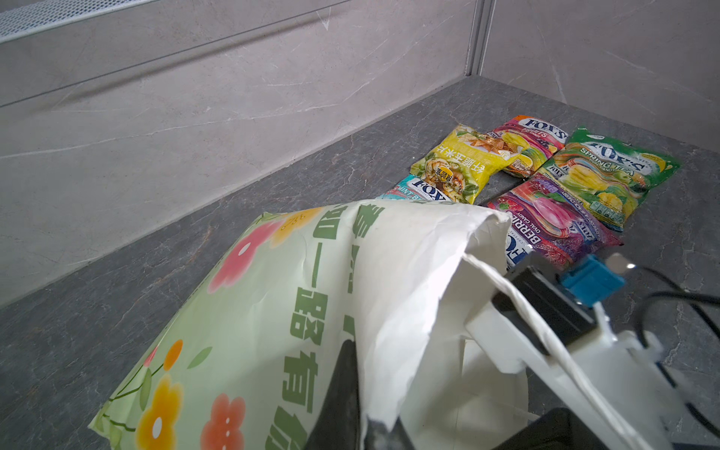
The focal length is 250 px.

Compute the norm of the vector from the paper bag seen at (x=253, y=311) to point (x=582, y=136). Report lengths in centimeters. approximately 54.8 cm
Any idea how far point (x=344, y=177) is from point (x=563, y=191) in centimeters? approximately 35.0 cm
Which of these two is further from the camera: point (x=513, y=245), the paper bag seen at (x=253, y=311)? point (x=513, y=245)
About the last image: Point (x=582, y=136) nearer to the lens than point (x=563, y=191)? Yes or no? no
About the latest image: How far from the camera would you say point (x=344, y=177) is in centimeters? approximately 49.5 cm
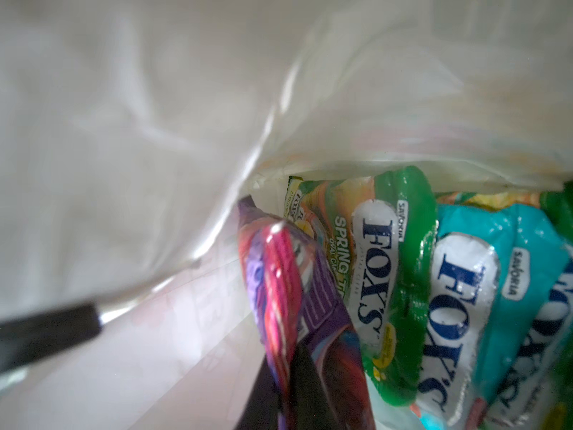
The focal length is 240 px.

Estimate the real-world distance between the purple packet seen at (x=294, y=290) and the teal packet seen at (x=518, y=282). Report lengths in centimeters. approximately 10.7 cm
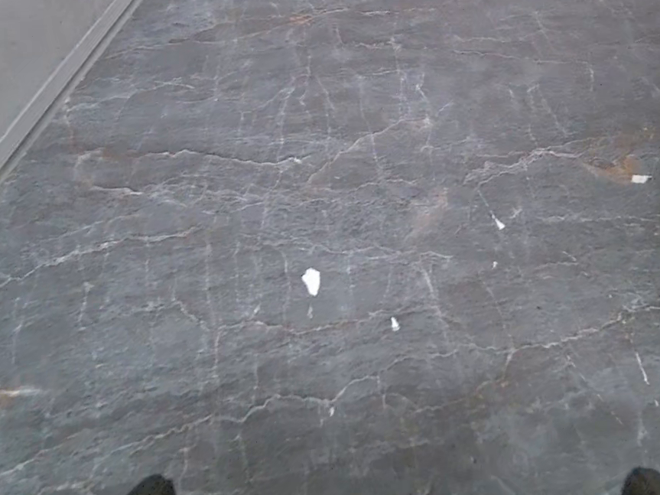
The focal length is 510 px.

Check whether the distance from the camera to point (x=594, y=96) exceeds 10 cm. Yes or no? yes
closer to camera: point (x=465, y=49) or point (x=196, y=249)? point (x=196, y=249)
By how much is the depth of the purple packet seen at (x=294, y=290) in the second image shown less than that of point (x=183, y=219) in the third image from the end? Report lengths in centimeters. 39.5 cm
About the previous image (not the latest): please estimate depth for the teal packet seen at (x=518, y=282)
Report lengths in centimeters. approximately 10.8 cm
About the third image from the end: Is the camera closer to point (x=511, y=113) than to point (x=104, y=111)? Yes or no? no
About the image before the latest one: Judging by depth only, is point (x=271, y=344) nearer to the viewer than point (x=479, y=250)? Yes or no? yes
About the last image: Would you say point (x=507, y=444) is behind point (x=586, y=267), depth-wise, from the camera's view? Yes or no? no
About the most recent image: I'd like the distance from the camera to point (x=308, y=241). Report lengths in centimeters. approximately 19.7 cm
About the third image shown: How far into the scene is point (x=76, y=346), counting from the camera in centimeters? approximately 19.1 cm
